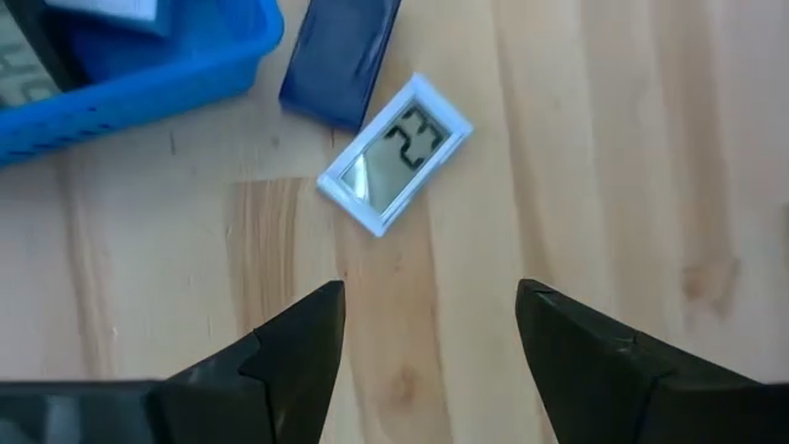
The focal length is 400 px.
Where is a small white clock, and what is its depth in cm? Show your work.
Location: (374, 178)
Endpoints: (347, 210), (447, 101)
Apparent size = sqrt((447 - 347)^2 + (210 - 101)^2) = 148 px
Actual size ≈ 6.2 cm
Distance = focal length * actual size / apparent size = 400 * 6.2 / 148 = 16.8 cm
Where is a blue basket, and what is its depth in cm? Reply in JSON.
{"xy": [160, 75], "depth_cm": 10.6}
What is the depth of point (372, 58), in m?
0.160
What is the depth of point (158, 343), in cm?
15.9
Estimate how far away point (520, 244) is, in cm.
19.2
